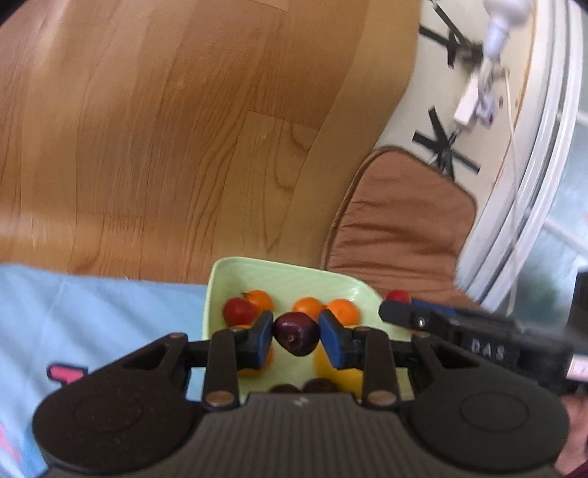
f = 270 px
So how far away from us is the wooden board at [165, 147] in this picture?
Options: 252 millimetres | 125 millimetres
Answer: 252 millimetres
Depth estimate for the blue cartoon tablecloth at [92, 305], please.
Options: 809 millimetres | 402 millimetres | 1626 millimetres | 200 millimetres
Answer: 200 millimetres
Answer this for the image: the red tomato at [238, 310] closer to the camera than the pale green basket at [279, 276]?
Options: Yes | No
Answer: Yes
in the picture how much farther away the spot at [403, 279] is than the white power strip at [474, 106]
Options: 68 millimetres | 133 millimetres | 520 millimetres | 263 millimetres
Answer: 133 millimetres
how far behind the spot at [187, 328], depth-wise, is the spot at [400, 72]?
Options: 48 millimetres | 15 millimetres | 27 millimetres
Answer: 48 millimetres
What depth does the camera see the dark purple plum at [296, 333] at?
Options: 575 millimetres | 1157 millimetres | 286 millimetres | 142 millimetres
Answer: 142 millimetres
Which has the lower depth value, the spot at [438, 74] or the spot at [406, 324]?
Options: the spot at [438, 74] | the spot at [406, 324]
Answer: the spot at [406, 324]
